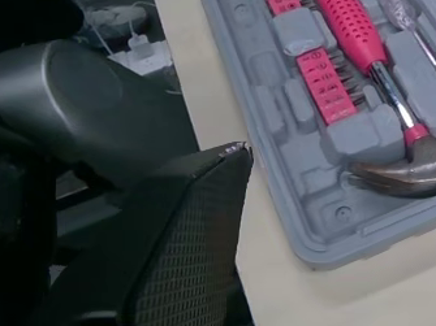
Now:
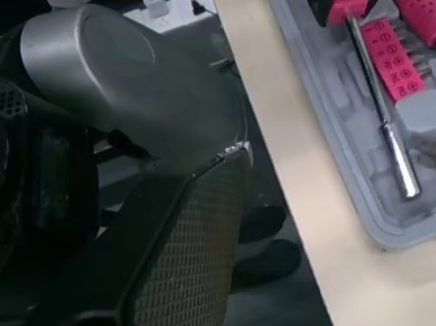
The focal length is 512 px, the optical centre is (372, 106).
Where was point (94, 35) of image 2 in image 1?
[61, 68]
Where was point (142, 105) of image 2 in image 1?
[104, 138]
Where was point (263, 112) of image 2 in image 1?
[205, 138]
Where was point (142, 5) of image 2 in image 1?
[127, 48]
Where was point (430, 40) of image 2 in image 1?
[364, 68]
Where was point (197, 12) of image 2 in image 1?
hidden
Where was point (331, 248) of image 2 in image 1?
[261, 267]
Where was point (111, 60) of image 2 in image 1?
[73, 94]
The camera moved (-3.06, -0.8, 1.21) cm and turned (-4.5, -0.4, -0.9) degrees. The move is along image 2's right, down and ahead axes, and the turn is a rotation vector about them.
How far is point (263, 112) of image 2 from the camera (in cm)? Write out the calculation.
In image 1: (205, 138)
Lens distortion: small
Corrected for the turn = (205, 138) rotated by (4.5, 0.4, 0.9) degrees = (209, 95)
Disparity in x = 209 - 263 = -54 px
Pixels from centre = 209 - 372 = -163 px
Depth = (focal length · move right - pixels from centre · move ahead) / disparity = (512 · (-3.06) - (-163) · 1.21) / (-54) = (-1566.72 - (-197.23)) / (-54) = -1369.49 / (-54) = 25.4 cm
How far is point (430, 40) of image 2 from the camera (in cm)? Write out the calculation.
In image 1: (364, 68)
Lens distortion: small
Corrected for the turn = (364, 68) rotated by (4.5, 0.4, 0.9) degrees = (368, 27)
Disparity in x = 368 - 430 = -62 px
Pixels from centre = 368 - 372 = -4 px
Depth = (focal length · move right - pixels from centre · move ahead) / disparity = (512 · (-3.06) - (-4) · 1.21) / (-62) = (-1566.72 - (-4.84)) / (-62) = -1561.88 / (-62) = 25.2 cm
